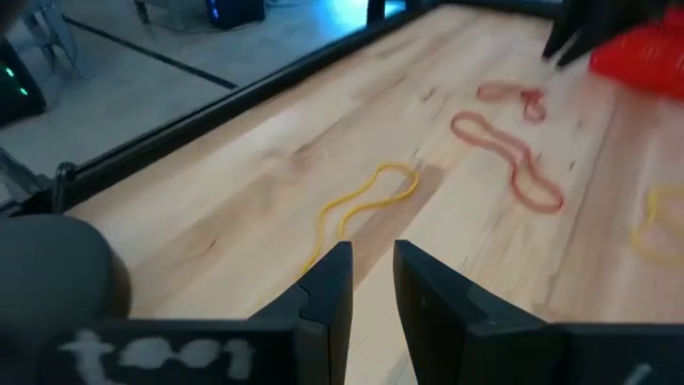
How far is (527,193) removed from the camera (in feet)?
0.91

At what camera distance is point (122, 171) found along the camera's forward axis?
30.0cm

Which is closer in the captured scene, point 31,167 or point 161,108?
point 31,167

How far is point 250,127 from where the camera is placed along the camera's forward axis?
35.8 centimetres

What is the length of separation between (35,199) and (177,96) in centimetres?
222.8

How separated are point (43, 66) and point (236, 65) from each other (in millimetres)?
1447

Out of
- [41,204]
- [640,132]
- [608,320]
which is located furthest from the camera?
[640,132]

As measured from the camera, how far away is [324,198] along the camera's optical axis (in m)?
0.28

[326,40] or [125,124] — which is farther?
[326,40]

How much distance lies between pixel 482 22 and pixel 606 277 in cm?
50.6

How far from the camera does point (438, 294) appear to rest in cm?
7.0

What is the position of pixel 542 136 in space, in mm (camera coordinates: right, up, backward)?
(193, 59, -336)

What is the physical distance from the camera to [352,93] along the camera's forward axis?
1.334 feet

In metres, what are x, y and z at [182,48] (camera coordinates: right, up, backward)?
(-1.323, 1.206, -2.806)

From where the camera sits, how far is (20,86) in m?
2.03

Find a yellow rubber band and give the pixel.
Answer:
(363,206)

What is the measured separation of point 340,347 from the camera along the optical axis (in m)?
0.06

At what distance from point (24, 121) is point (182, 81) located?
0.93 m
